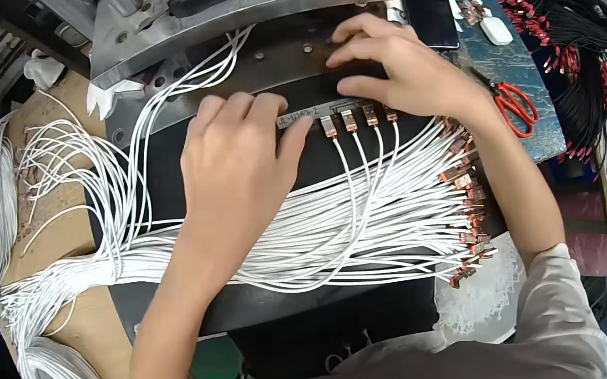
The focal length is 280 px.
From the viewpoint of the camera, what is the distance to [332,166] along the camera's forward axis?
30.0 cm

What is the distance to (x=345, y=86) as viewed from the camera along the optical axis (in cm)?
26.8

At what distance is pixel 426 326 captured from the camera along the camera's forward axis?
45.3 cm

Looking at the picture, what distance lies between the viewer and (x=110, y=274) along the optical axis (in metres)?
0.26

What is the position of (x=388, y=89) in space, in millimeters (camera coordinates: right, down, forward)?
(78, -94, 239)

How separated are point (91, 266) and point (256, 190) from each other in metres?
0.26

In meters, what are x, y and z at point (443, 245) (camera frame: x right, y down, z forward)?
(0.163, 0.061, 0.291)

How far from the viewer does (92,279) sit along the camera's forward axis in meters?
0.26

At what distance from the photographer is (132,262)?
0.26 m

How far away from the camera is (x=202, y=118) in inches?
7.77

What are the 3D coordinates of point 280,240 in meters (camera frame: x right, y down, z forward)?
(-0.023, 0.051, 0.281)

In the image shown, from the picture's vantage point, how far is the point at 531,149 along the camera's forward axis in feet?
1.01

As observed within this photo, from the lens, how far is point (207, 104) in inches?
8.12
